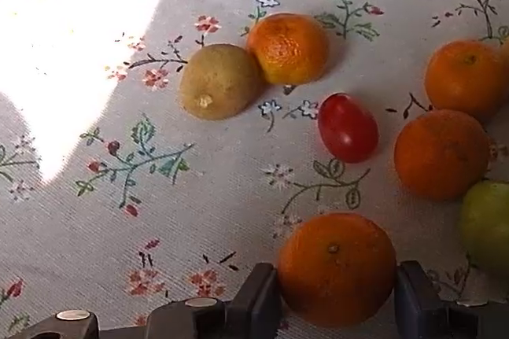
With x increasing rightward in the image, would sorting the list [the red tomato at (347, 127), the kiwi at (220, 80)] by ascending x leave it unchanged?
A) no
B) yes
A) no

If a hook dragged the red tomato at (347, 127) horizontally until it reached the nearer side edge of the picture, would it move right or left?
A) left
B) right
B) right

